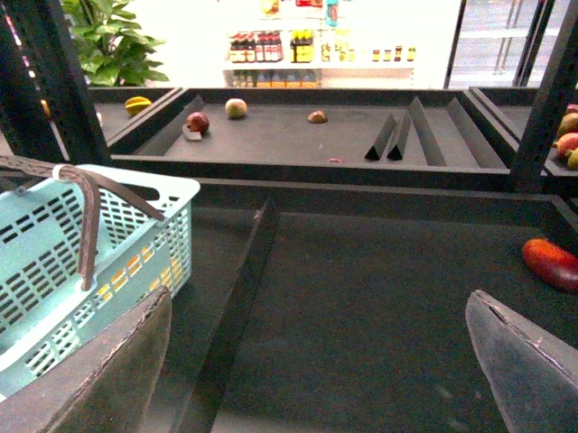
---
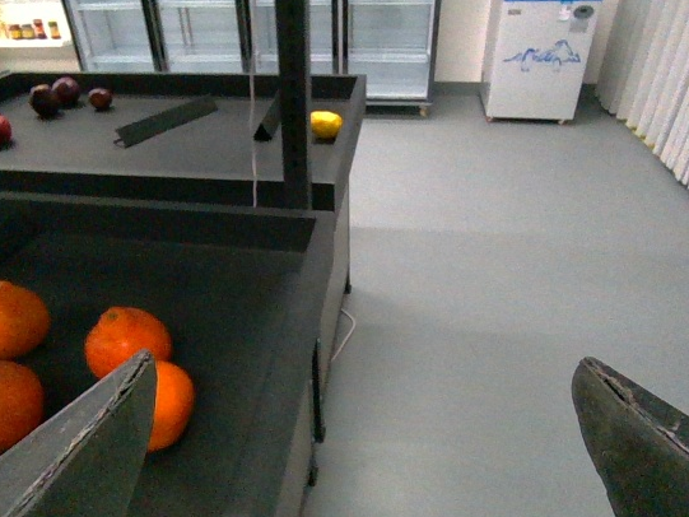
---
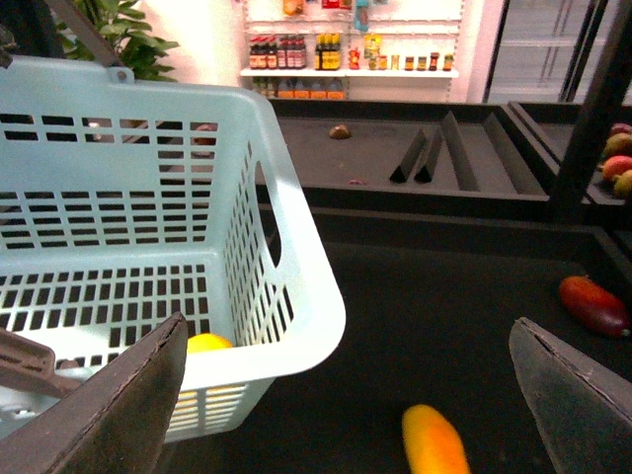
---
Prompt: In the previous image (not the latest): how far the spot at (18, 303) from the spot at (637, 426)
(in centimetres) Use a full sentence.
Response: The distance from the spot at (18, 303) to the spot at (637, 426) is 69.2 cm.

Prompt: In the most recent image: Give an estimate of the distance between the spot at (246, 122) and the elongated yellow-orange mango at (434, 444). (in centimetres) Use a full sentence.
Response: The distance from the spot at (246, 122) to the elongated yellow-orange mango at (434, 444) is 36.5 cm.

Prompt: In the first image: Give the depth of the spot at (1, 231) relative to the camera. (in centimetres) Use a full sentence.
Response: The camera sees the spot at (1, 231) at a depth of 54.4 cm.

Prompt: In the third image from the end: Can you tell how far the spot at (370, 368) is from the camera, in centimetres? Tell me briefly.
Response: The spot at (370, 368) sits 52.5 cm from the camera.

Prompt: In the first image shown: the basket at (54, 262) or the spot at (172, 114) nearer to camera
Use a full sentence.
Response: Of the basket at (54, 262) and the spot at (172, 114), the one in front from the camera's view is the basket at (54, 262).

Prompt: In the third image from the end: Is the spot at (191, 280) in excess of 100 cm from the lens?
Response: Nope

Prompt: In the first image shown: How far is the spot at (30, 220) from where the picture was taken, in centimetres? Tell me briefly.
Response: The camera depth at the spot at (30, 220) is 57.2 cm.

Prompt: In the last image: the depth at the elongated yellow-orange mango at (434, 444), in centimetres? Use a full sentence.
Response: The distance from the camera to the elongated yellow-orange mango at (434, 444) is 38.7 cm.

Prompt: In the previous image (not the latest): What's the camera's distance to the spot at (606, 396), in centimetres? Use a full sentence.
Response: The distance from the camera to the spot at (606, 396) is 9.0 cm.

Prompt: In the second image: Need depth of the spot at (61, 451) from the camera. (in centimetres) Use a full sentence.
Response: The spot at (61, 451) lies at roughly 6.9 cm from the camera.

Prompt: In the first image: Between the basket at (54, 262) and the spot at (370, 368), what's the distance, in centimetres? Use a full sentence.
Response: The real-world distance between the basket at (54, 262) and the spot at (370, 368) is approximately 55.6 cm.

